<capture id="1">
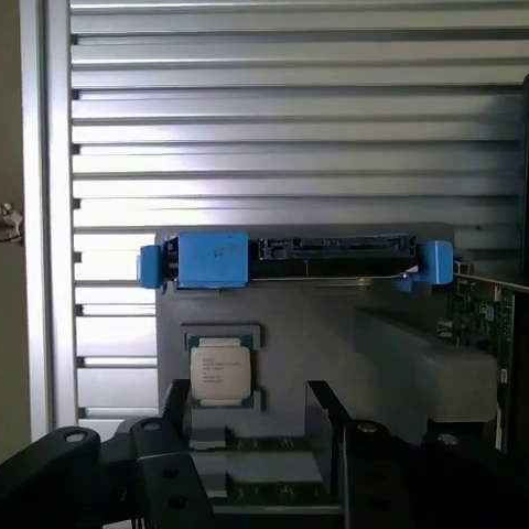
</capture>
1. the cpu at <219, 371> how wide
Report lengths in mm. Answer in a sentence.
I'd estimate 43 mm.
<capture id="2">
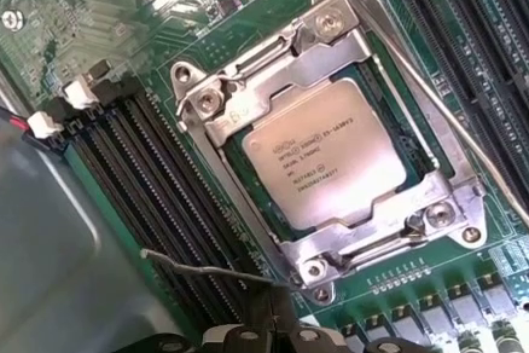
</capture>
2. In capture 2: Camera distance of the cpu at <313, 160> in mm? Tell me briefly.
154 mm or so.
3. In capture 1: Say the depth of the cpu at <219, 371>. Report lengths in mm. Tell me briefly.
301 mm from the camera.
